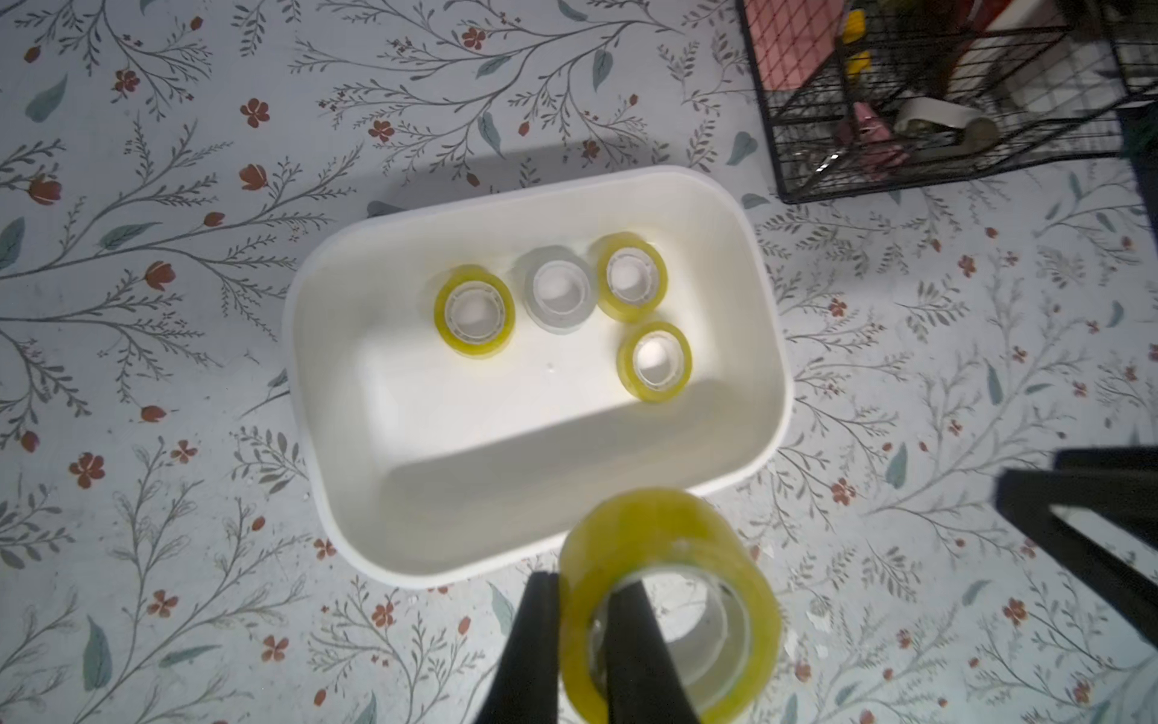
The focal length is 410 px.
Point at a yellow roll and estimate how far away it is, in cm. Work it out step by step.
Pixel: (472, 305)
Edge pixels: (452, 349), (498, 278)
Apparent size = √((498 − 452)² + (349 − 278)²) = 85 px
Real size ≈ 4.9 cm
Distance = focal length × real size ÷ apparent size = 410 × 4.9 ÷ 85 = 23.6 cm
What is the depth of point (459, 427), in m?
0.252
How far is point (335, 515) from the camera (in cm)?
18.0
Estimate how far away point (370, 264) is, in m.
0.217
